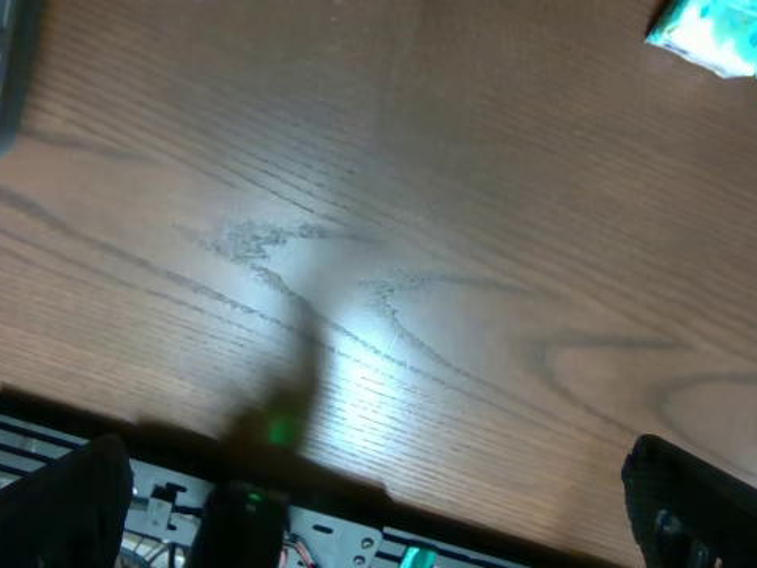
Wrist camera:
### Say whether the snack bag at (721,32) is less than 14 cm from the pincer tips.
Nope.

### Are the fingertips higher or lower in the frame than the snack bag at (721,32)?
Lower.

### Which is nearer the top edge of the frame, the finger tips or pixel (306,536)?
The finger tips.

